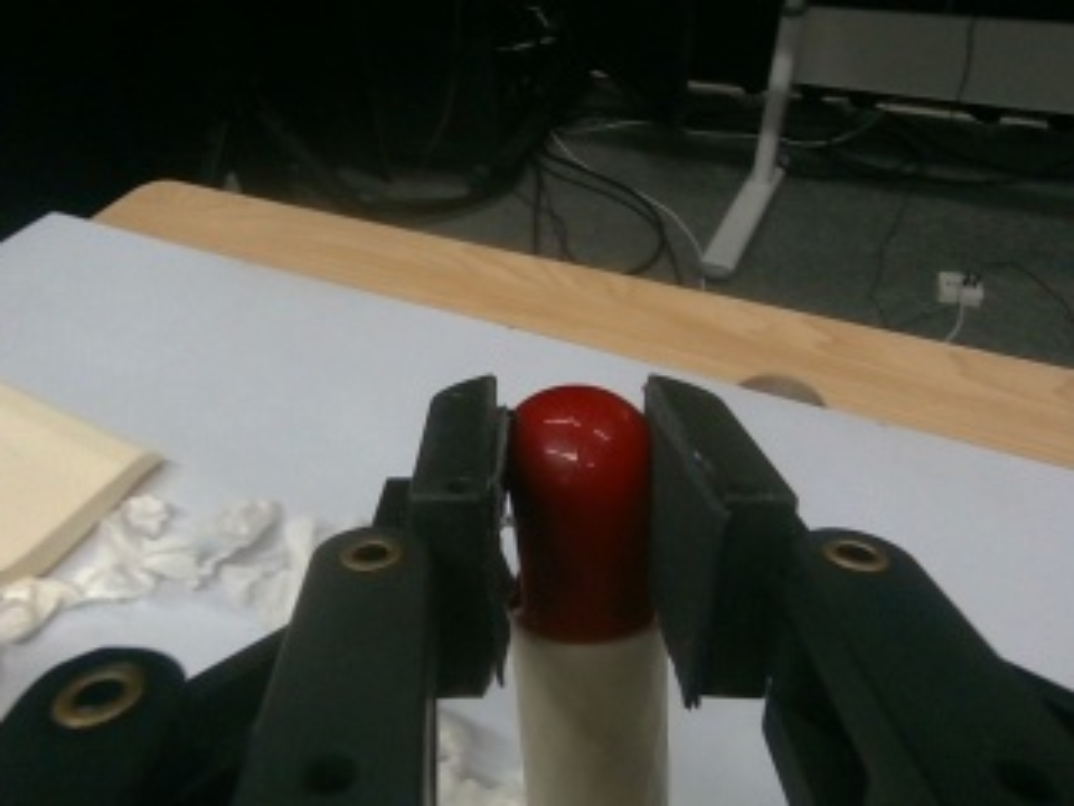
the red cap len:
3 cm.
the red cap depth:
9 cm.
